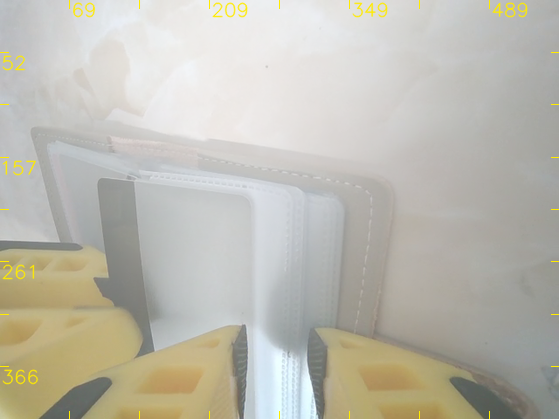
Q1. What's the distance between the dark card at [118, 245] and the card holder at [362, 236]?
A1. 81 mm

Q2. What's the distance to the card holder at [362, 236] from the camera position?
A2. 81 mm

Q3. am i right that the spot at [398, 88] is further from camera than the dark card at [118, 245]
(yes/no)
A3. no

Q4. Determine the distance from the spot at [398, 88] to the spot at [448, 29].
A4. 13 mm

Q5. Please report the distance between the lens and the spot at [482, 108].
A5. 61 mm

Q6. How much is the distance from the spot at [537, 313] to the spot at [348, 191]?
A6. 44 mm

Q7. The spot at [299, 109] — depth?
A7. 83 mm

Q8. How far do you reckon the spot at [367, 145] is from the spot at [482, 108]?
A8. 23 mm

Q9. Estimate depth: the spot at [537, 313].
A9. 65 mm

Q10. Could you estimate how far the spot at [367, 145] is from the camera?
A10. 76 mm

